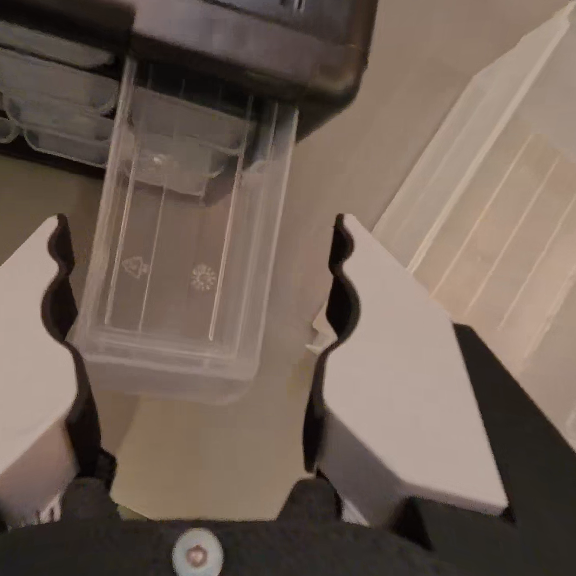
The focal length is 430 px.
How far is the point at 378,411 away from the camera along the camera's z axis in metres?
0.08

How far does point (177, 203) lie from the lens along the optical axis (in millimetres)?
142

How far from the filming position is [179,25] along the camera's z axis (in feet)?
0.35

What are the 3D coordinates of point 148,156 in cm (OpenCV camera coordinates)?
(-4.7, -4.4, 13.4)

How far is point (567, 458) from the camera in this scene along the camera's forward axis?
76 mm

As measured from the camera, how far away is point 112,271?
13.1 cm

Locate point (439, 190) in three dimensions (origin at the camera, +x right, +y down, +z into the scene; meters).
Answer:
(0.094, -0.067, 0.307)

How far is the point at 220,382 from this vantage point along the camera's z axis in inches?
5.46

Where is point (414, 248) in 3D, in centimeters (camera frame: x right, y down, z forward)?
(7.1, -2.6, 28.3)

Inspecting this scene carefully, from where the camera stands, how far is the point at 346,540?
5.6 cm

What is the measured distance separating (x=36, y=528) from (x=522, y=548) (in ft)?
0.20

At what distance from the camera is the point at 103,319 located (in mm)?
131

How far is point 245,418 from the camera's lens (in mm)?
343
